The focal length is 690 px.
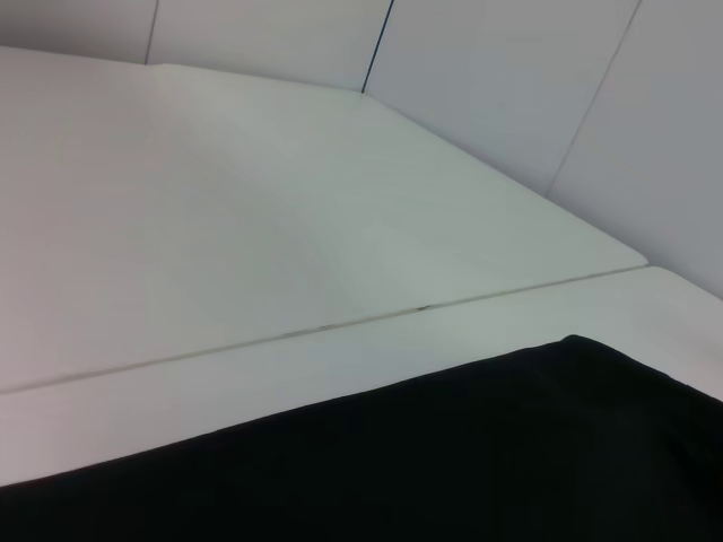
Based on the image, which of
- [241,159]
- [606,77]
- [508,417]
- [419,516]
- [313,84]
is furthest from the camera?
[313,84]

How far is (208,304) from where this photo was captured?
463 millimetres

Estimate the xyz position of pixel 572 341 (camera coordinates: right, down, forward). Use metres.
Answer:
(0.180, 0.055, 0.570)

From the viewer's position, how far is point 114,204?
1.789 feet

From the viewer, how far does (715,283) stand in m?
0.869

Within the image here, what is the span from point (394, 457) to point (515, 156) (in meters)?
0.750

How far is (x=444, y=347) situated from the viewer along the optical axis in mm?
518

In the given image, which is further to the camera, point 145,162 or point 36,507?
point 145,162

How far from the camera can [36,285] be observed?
1.378 feet

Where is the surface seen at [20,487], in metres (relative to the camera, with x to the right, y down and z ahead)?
(-0.137, 0.087, 0.286)

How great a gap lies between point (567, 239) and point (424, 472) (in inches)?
21.93

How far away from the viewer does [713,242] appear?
34.02 inches

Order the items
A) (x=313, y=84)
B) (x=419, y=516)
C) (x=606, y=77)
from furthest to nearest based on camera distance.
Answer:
(x=313, y=84), (x=606, y=77), (x=419, y=516)

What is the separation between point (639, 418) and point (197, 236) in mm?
357

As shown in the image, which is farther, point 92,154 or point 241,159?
point 241,159

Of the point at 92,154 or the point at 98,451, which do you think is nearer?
the point at 98,451

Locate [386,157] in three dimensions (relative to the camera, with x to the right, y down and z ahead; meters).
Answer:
(0.044, -0.158, 0.922)

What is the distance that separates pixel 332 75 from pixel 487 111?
27.8 cm

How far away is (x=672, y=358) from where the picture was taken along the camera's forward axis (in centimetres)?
64.3

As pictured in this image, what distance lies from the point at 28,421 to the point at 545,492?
0.277 m

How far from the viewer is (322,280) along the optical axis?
0.547 m

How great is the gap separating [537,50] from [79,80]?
0.619 meters

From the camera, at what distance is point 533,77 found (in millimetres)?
1005
